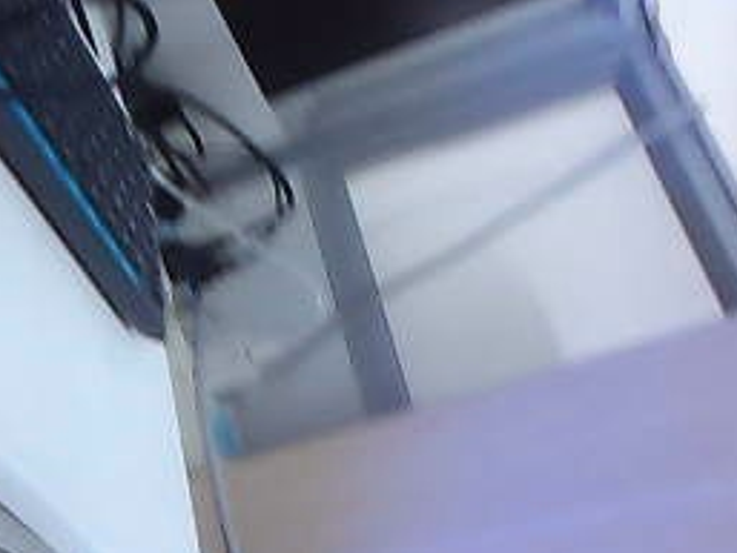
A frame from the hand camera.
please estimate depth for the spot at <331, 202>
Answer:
105.2 centimetres
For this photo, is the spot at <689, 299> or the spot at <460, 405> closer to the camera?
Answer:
the spot at <460, 405>
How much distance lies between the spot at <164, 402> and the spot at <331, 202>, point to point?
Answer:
39.3 centimetres
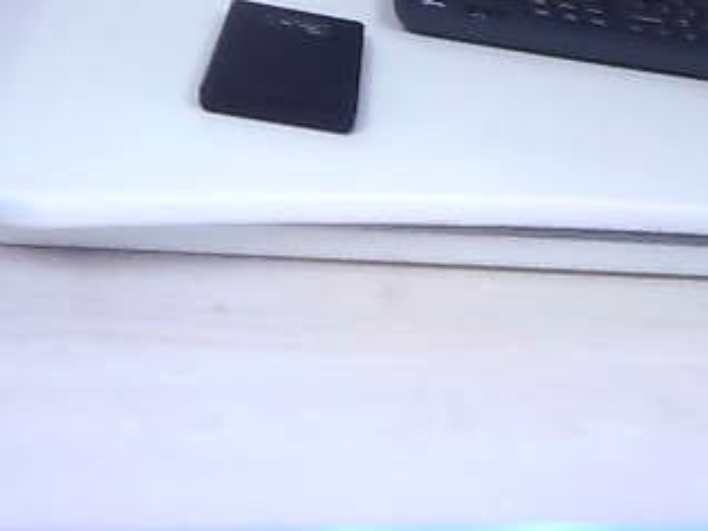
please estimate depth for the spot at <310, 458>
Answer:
42.8 centimetres
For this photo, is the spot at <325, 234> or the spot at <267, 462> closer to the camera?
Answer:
the spot at <267, 462>
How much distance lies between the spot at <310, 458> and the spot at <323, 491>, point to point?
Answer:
1.8 centimetres
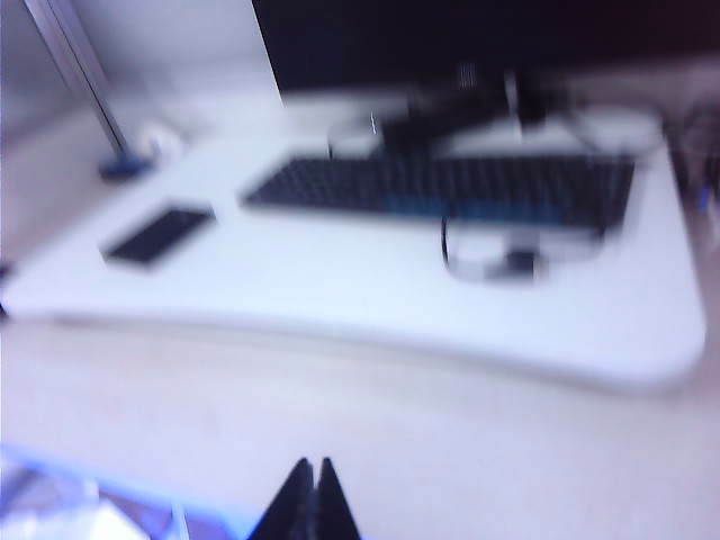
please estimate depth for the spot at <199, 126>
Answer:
93.7 centimetres
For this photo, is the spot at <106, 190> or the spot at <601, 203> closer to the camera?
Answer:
the spot at <601, 203>
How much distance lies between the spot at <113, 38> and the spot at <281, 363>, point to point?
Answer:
73.5 centimetres
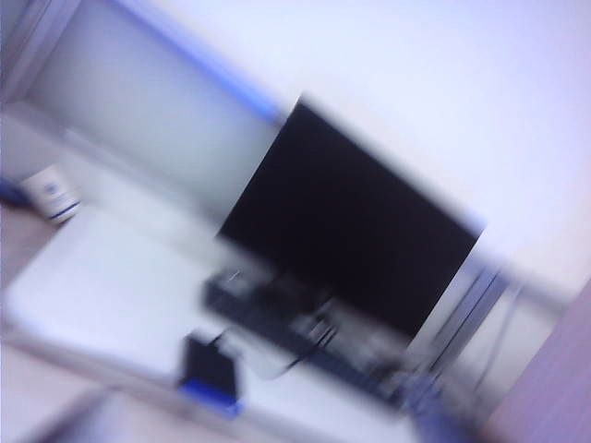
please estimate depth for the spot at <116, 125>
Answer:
83.7 centimetres
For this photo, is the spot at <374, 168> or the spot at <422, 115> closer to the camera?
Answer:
the spot at <374, 168>
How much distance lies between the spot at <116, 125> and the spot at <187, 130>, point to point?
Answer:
13.6 centimetres
